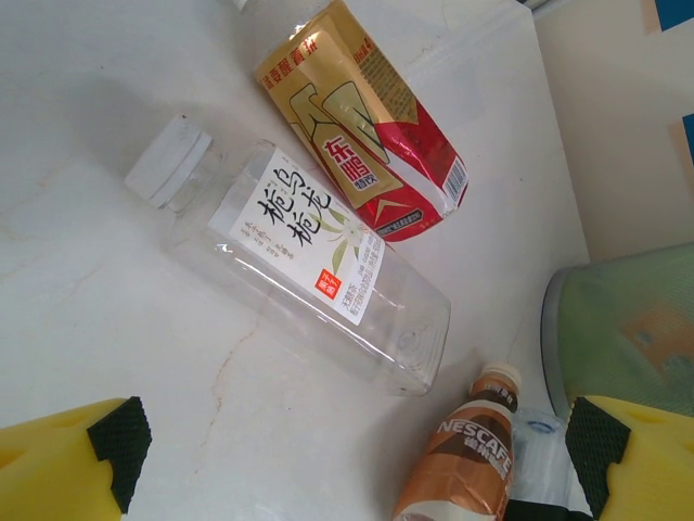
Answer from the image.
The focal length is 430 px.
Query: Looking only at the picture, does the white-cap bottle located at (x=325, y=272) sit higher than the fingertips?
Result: Yes.
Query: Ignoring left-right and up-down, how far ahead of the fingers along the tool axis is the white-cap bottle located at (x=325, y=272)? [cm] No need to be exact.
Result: 11 cm.
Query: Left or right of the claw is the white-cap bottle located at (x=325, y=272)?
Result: Left.
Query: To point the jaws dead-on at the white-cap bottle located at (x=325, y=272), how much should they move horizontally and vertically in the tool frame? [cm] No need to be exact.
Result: Left by 1 cm / down by 2 cm.
